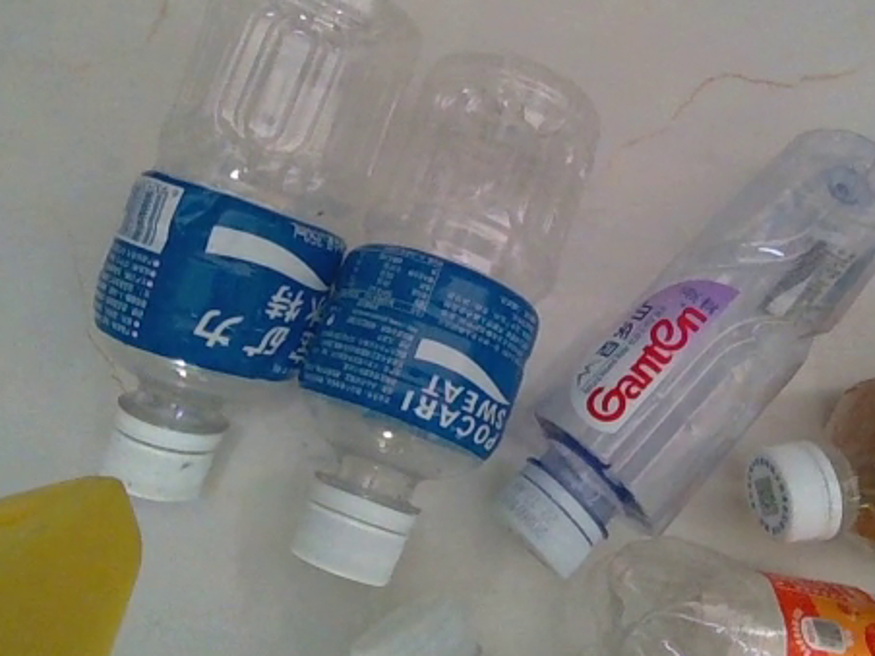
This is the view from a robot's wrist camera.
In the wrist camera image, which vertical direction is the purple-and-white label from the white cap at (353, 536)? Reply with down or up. up
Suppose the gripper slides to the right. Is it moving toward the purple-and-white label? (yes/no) yes
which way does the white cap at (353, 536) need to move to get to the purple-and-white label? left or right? right
